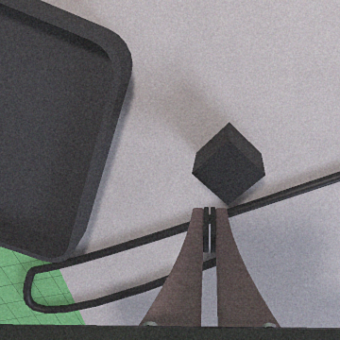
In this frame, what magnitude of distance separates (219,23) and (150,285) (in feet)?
0.607

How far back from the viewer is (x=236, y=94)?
0.187m

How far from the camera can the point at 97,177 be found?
21.2 cm

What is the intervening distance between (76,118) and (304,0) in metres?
0.138

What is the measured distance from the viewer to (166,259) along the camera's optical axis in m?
0.249

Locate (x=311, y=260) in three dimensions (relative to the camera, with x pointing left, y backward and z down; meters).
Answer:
(-0.099, -0.230, 0.063)

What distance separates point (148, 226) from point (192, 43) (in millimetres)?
123

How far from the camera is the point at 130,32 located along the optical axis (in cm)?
18.3

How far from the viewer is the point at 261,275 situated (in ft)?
0.797

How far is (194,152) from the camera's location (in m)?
0.208

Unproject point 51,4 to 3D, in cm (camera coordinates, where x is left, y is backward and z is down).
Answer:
(6.0, -18.2, -8.4)

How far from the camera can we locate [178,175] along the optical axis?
8.52 inches

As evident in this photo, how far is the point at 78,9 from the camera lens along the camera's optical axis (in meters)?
0.182

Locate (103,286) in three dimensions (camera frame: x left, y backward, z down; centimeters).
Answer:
(5.1, -27.1, 9.0)

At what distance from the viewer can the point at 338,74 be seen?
174 mm
